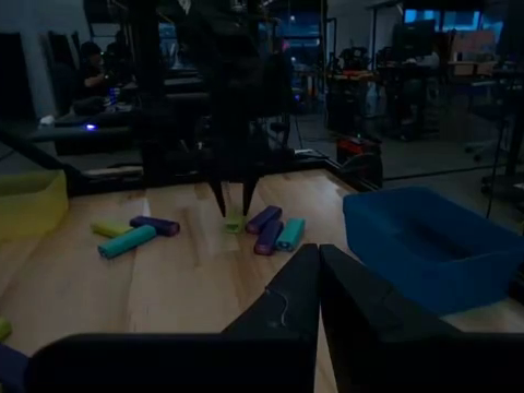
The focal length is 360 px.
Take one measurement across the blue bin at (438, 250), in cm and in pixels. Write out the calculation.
True size ≈ 20.1 cm
Edges: (342, 206), (507, 288)
Apparent size = √((507 - 342)² + (288 - 206)²) = 184 px
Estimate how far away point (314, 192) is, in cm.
67.3
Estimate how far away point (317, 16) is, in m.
4.718
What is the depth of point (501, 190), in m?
2.847
